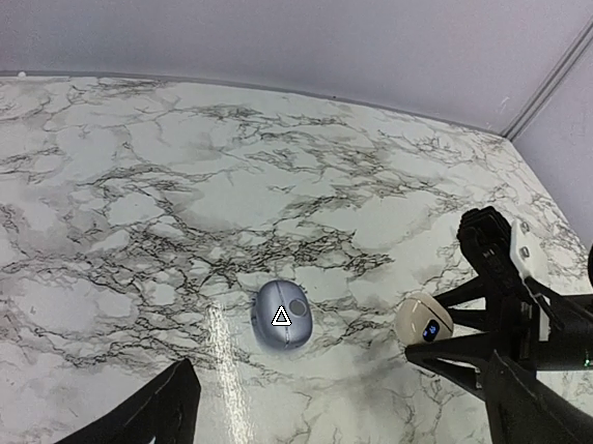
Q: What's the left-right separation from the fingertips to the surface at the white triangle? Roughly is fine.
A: Left by 0.05 m.
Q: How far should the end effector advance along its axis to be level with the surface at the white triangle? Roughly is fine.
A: 0.15 m.
